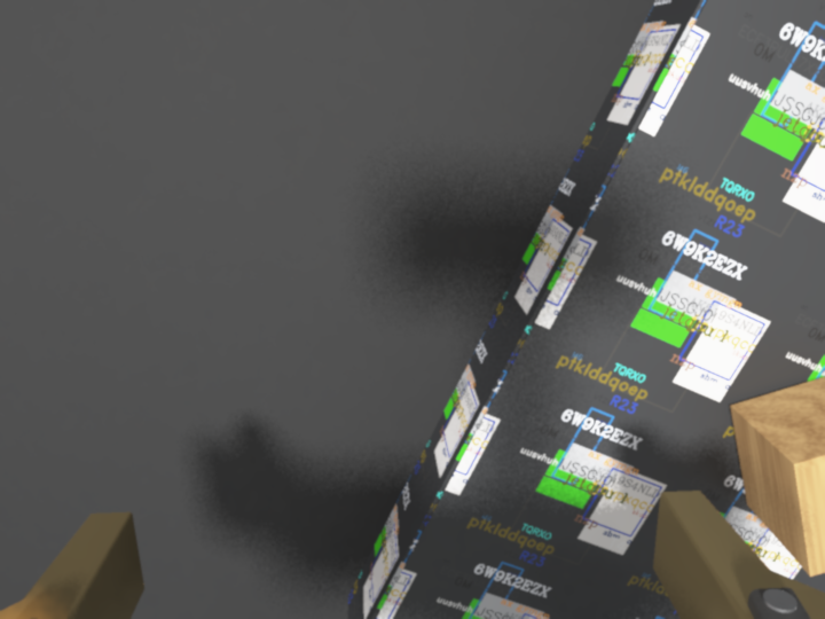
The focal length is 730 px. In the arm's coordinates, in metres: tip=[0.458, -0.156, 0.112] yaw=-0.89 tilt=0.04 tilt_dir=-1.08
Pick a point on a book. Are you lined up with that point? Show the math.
Book: pixel (631, 335)
Going straight down, the gripper lands at: (385, 373)
Error right in the image ≈ 0.063 m
Error up in the image ≈ 0.021 m
Image right, in the arm's axes = (cos(yaw), sin(yaw)) = (cos(-0.89), sin(-0.89)) = (0.629, -0.777)
Image up, in the arm's axes = (-sin(yaw), cos(yaw)) = (0.777, 0.629)
Move = error right * image right + error up * image up = 0.063 * (0.629, -0.777) + 0.021 * (0.777, 0.629) = (0.056, -0.036) m
New position = tip + move = (0.458, -0.156) + (0.056, -0.036) = (0.514, -0.192) m
Length of the move = sqrt(0.056^2 + (-0.036)^2) = 0.067 m
Lined up (within 0.02 m)? 0.067 >= 0.02, so no
